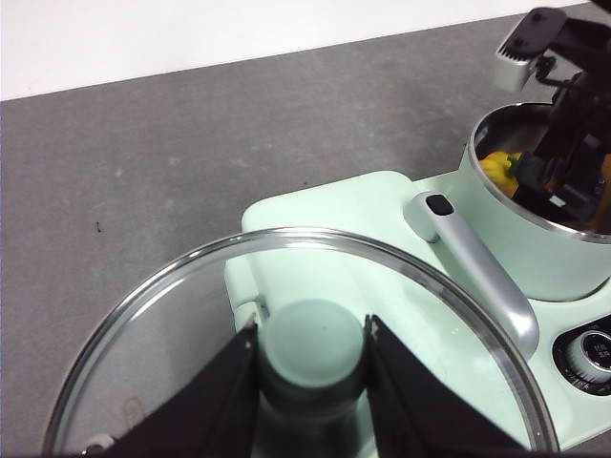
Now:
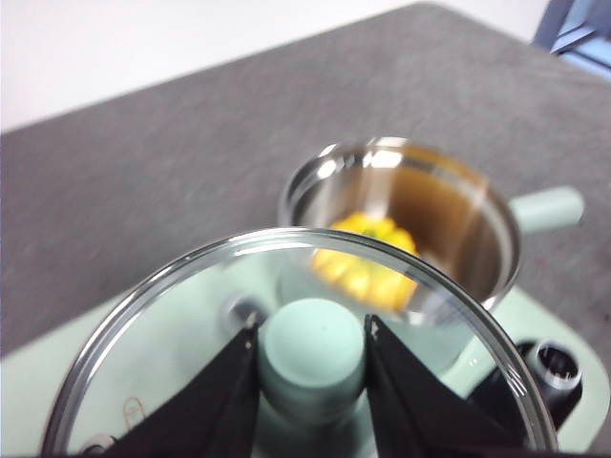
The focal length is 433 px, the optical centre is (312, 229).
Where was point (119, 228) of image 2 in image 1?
[318, 148]
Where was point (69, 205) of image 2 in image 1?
[282, 125]
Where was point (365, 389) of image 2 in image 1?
moved
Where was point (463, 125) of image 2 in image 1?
out of view
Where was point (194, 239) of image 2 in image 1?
[373, 167]
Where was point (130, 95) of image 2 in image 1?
[333, 48]
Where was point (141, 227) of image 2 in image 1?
[334, 151]
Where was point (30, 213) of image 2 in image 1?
[255, 125]
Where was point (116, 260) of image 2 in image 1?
[314, 170]
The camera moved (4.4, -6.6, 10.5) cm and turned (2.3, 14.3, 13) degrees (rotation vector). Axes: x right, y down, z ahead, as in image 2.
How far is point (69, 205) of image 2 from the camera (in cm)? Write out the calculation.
Same point in image 1: (282, 125)
Lens distortion: small
Corrected for the turn = (282, 125) rotated by (-2.3, -14.3, -13) degrees = (148, 160)
Parallax in x = 148 − 69 = 79 px
Pixels from centre = 148 − 312 = -164 px
Depth = (focal length × move right − pixels from centre × move ahead) / parallax = (433 × 4.4 − (-164) × 10.5) / 79 = (1905.2 − (-1722)) / 79 = 3627.2 / 79 = 45.9 cm
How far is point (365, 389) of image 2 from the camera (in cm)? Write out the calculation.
Same point in image 1: it moved, so can't triangulate
Depth ≈ 11.8 cm
